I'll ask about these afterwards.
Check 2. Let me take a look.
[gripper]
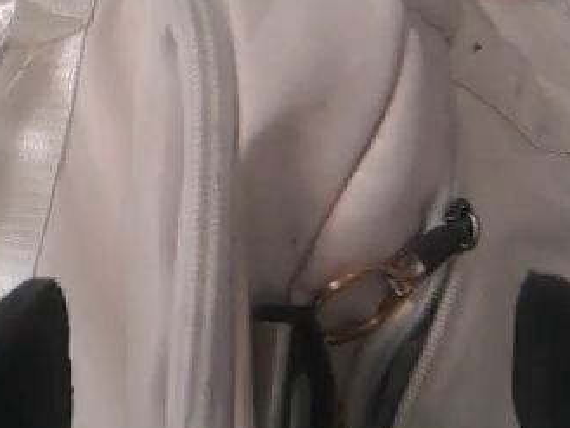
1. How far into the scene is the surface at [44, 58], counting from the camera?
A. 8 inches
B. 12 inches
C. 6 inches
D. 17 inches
B. 12 inches
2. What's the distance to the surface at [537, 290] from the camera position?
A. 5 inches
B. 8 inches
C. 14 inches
A. 5 inches
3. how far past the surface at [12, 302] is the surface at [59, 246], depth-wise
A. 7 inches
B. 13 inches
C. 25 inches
A. 7 inches
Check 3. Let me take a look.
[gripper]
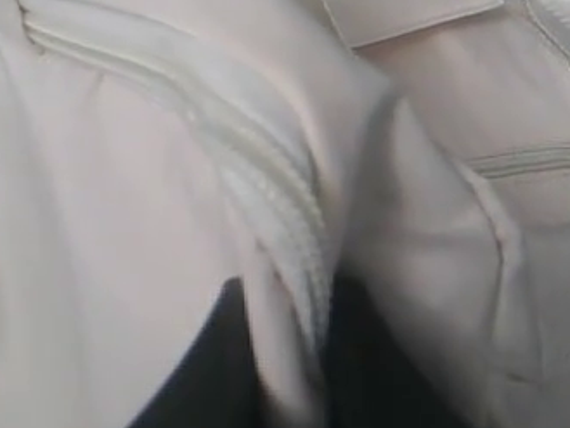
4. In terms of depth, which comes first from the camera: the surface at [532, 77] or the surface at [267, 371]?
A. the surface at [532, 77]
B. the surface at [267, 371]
B. the surface at [267, 371]
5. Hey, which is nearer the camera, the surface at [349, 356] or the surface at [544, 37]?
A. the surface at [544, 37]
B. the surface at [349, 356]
B. the surface at [349, 356]
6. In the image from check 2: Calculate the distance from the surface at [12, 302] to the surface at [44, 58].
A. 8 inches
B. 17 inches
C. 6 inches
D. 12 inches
A. 8 inches
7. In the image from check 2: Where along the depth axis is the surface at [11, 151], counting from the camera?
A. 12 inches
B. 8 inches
A. 12 inches
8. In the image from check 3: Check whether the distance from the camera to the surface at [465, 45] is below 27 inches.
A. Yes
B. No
A. Yes
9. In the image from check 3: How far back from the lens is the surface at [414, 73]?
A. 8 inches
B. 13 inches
B. 13 inches
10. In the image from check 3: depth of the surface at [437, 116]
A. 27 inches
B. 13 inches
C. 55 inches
B. 13 inches
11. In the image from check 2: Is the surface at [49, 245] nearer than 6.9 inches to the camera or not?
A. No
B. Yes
A. No
